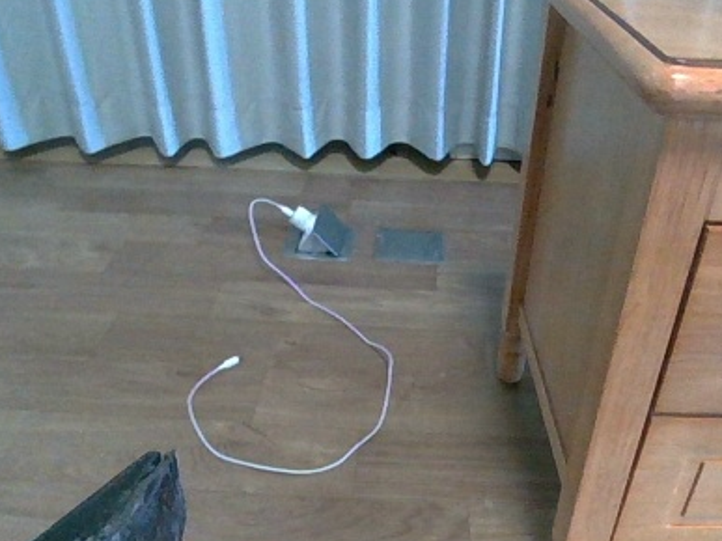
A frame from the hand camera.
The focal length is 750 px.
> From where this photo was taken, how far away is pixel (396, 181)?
1.59 metres
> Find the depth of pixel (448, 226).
1.40 metres
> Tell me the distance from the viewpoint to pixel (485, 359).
1.03 metres
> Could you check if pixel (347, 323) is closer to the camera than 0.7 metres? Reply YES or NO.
NO
